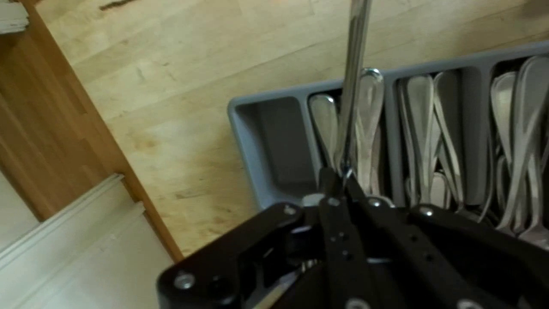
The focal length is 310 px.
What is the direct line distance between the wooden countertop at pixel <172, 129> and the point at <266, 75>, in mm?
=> Approx. 132 millimeters.
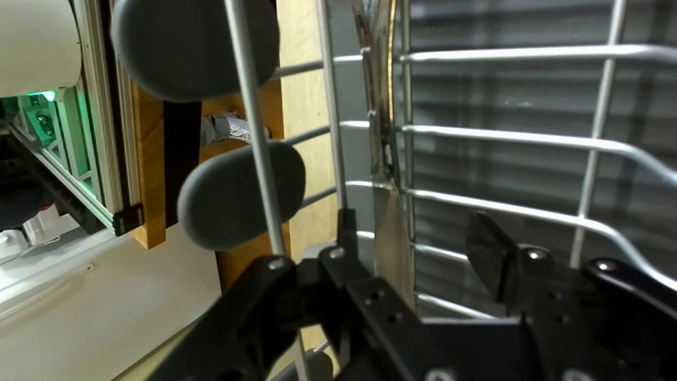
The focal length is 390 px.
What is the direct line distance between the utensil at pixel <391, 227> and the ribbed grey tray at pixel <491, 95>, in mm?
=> Approx. 75 millimeters.
